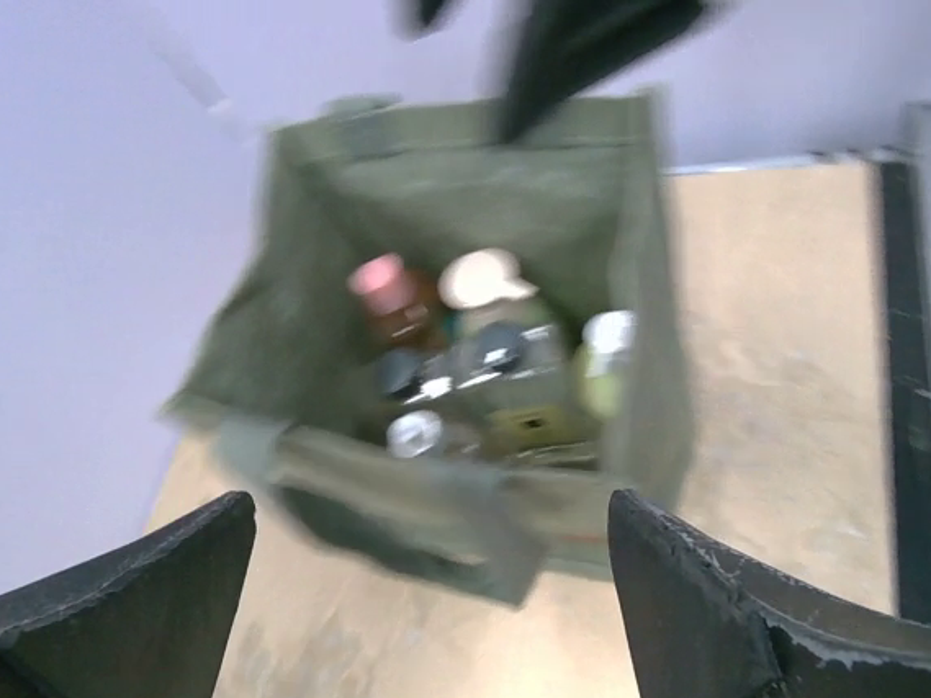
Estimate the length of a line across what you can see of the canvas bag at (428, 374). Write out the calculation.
True span ≈ 28.4 cm
Edge pixels: (425, 106), (431, 580)
Apparent span = √((431 − 425)² + (580 − 106)²) = 474 px
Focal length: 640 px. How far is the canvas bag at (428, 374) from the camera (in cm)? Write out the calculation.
Distance from the camera = focal length × true span / apparent span = 640 × 28.4 / 474 = 38.3 cm
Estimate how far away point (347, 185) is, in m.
0.44
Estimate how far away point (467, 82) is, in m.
0.67
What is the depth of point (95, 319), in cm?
64.6
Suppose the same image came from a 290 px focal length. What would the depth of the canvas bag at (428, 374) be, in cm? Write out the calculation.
Distance from the camera = focal length × true span / apparent span = 290 × 28.4 / 474 = 17.4 cm
